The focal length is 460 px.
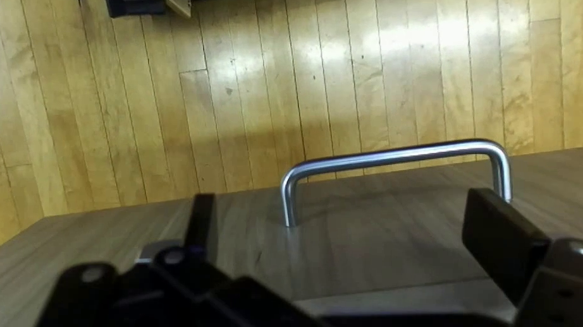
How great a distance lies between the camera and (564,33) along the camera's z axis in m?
0.97

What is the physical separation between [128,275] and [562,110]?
3.562 ft

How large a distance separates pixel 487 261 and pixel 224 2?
2.836ft

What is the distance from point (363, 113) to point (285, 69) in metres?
0.19

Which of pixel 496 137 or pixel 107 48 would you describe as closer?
pixel 107 48

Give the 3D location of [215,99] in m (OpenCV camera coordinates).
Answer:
(-0.159, -0.133, 0.952)

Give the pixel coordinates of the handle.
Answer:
(396,156)

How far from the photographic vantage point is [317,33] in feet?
3.08

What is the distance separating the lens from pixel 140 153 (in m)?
0.96

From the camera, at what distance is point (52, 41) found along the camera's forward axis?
2.997 feet

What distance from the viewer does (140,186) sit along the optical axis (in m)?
0.98

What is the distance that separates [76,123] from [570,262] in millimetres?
981

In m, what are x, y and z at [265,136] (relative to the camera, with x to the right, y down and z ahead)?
(-0.056, -0.058, 0.974)

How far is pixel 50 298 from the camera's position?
0.10 m

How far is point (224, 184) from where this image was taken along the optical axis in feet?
3.25

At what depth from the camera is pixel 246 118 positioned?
96.4 cm
